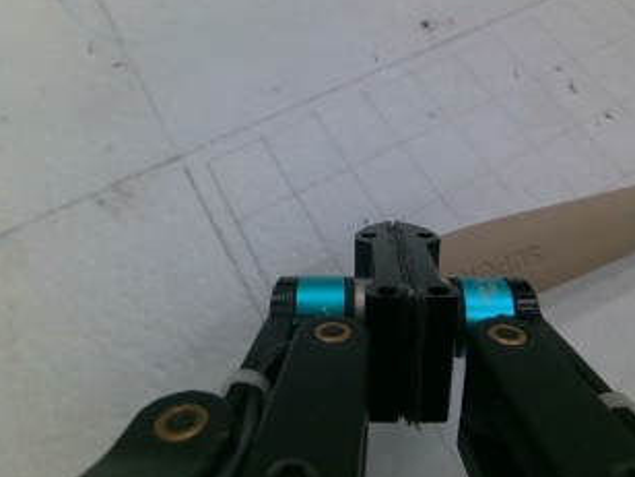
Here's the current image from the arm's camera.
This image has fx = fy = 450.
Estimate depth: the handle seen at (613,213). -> approx. 0.125 meters
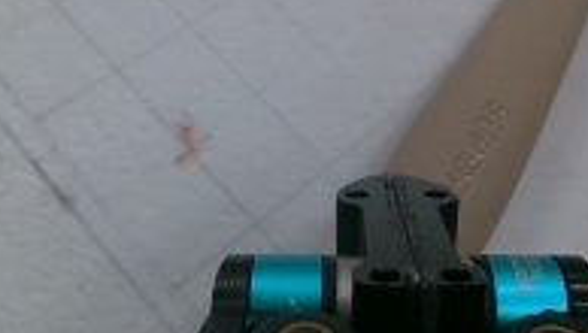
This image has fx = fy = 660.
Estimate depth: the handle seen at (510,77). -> approx. 0.145 meters
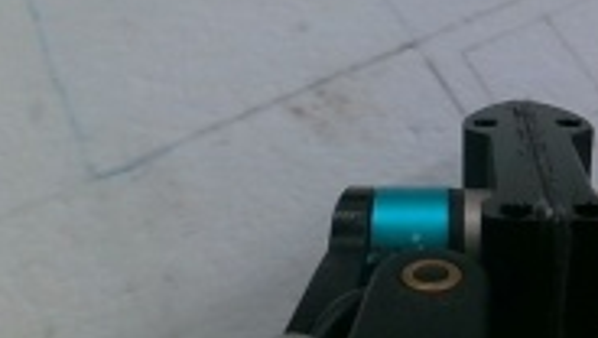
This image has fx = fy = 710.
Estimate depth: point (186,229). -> approx. 0.129 meters
